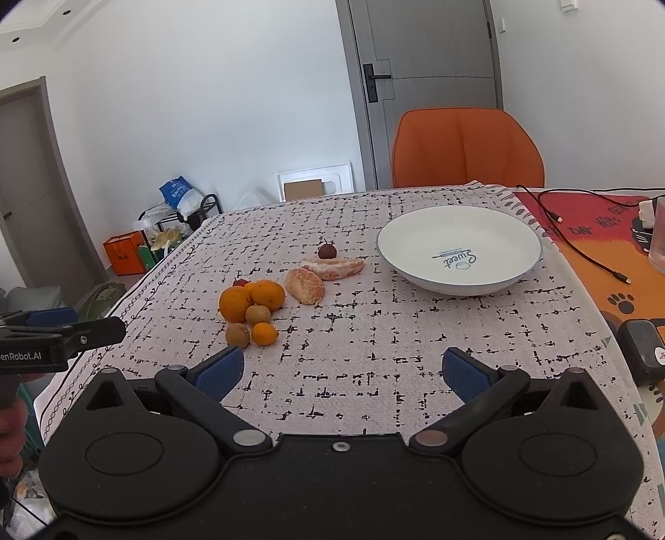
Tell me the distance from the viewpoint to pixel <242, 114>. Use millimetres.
1682 mm
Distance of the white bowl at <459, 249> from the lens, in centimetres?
39.7 cm
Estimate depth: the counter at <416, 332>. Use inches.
11.6 in
